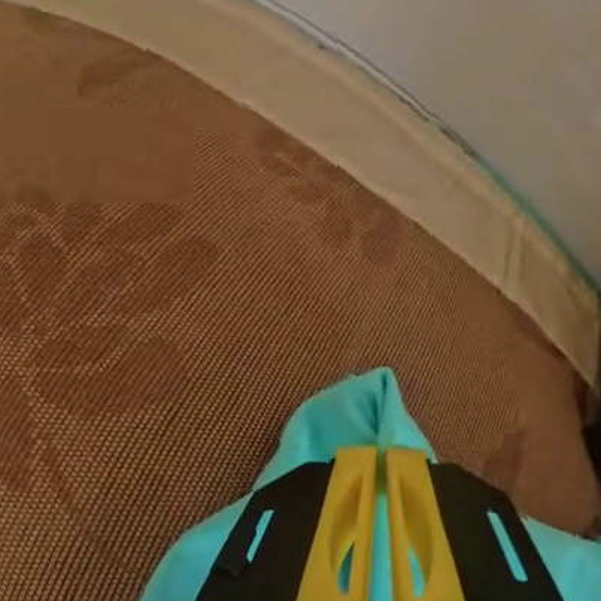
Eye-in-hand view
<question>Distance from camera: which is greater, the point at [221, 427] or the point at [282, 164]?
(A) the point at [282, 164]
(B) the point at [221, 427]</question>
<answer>A</answer>
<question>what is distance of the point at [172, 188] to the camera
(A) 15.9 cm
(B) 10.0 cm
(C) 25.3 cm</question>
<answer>C</answer>
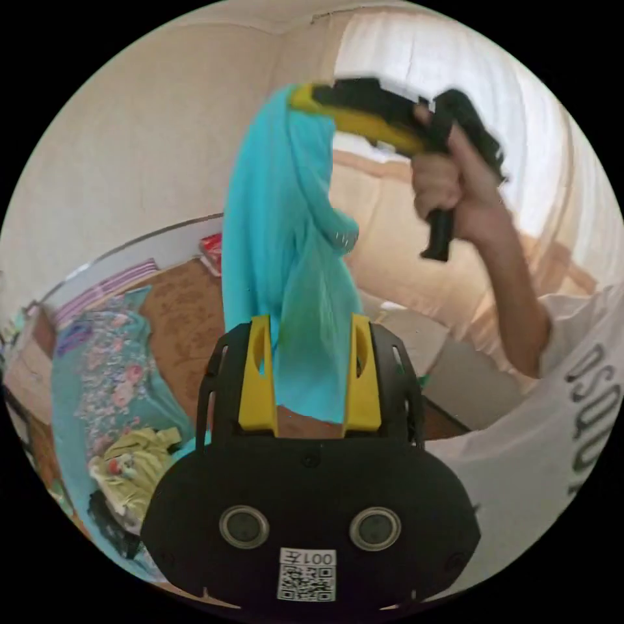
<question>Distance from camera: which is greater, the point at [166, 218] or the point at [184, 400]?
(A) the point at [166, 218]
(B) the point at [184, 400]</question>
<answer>A</answer>
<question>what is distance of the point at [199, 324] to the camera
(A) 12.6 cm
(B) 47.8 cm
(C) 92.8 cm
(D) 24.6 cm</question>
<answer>C</answer>
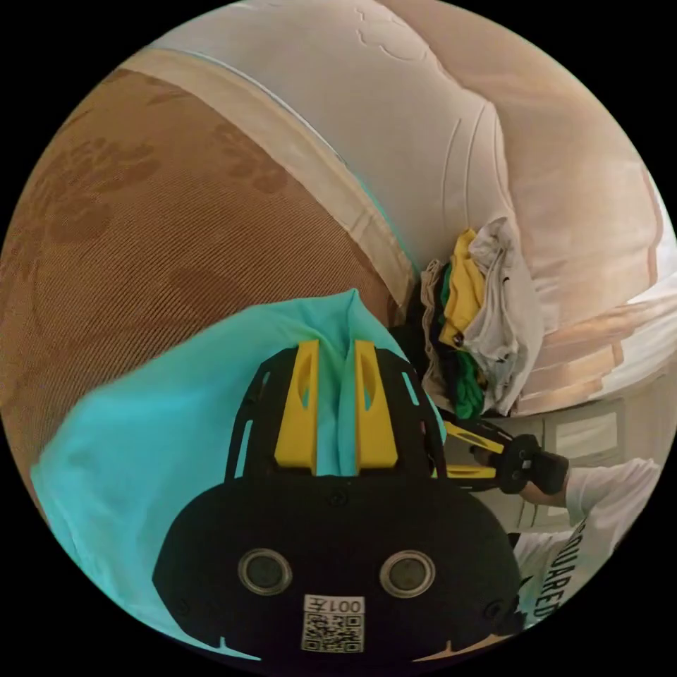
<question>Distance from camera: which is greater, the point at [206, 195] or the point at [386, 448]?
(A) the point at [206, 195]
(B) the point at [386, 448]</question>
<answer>A</answer>
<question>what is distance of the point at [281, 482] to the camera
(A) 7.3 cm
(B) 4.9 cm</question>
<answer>B</answer>
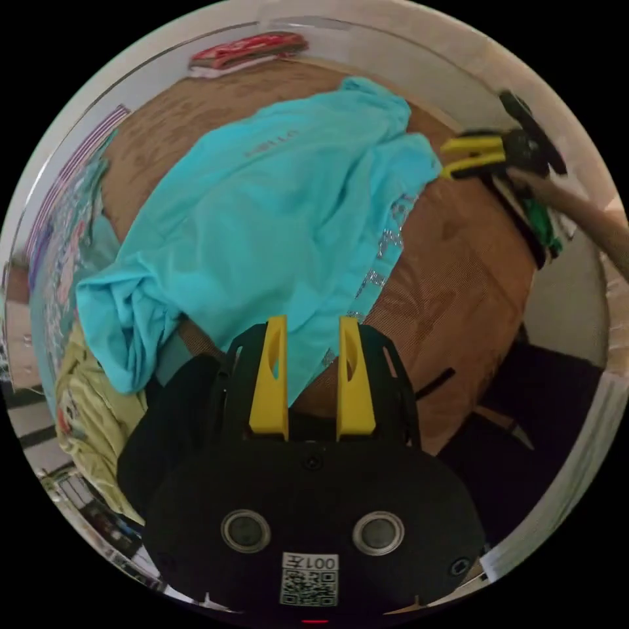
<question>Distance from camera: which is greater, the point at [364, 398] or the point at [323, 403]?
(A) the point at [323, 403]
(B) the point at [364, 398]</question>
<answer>A</answer>
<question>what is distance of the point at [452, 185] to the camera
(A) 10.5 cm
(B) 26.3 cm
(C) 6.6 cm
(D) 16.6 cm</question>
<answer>B</answer>
